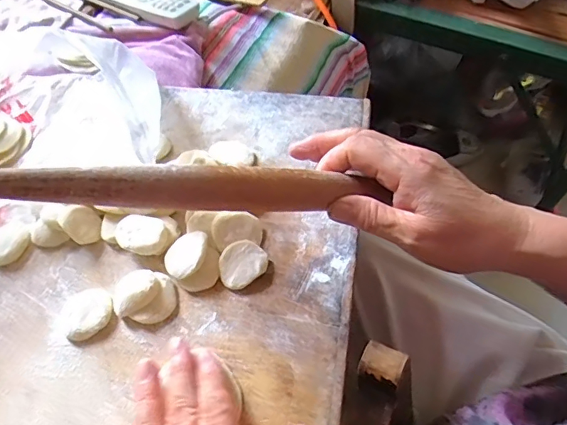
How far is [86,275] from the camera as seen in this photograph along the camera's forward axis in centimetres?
34.7

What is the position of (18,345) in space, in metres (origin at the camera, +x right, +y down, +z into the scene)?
(-0.180, 0.090, 0.324)

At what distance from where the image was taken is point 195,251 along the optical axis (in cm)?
33.2

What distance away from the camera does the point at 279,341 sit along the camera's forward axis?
30.9 centimetres

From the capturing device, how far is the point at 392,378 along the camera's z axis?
28.5cm

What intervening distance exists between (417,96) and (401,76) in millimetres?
61

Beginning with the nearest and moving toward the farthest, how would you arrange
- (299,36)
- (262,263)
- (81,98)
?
(262,263) → (81,98) → (299,36)

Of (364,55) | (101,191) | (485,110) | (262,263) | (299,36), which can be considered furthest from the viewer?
(485,110)

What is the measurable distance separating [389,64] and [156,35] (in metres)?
0.669

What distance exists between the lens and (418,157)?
0.992ft

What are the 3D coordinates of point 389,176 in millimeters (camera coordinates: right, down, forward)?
(67, -23, 301)

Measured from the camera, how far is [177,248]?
0.339 meters

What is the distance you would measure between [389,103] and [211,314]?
3.084 feet

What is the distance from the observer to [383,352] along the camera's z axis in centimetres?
29.4

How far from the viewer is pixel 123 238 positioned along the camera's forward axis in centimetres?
34.2

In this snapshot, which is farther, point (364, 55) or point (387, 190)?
point (364, 55)

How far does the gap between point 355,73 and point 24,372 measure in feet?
1.877

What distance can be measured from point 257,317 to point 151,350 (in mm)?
72

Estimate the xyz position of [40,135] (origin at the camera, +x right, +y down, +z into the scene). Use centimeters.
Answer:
(-22.1, -7.0, 43.4)

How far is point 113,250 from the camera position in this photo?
357 millimetres

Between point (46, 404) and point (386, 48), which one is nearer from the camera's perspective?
point (46, 404)

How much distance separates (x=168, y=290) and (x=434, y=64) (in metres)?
0.917

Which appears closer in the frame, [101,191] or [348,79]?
[101,191]
